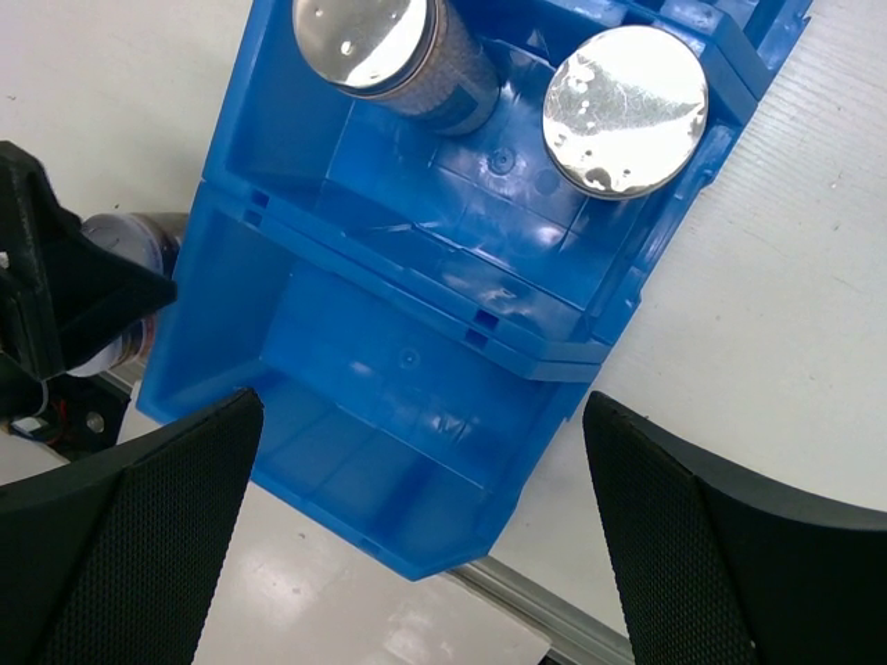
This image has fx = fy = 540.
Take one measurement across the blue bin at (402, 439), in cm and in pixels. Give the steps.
Physical size ≈ 23.8 cm
Opposite edges: (171, 308), (518, 493)
Size in the image = √((518 - 171)² + (493 - 308)²) = 393 px
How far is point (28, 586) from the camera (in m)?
0.07
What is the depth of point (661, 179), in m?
0.19
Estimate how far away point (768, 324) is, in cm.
33.2
